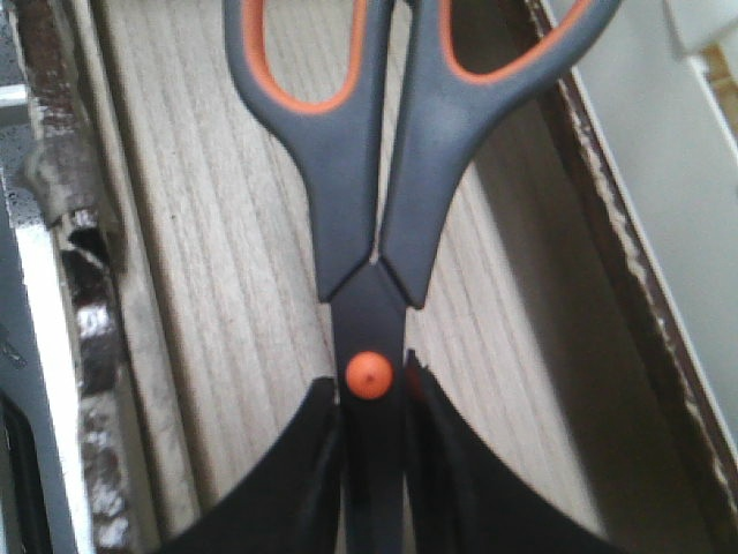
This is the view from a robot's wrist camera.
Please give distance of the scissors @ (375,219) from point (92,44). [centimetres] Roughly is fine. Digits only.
14

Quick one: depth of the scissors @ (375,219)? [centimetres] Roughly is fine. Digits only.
9

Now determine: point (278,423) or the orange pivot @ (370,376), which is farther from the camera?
point (278,423)

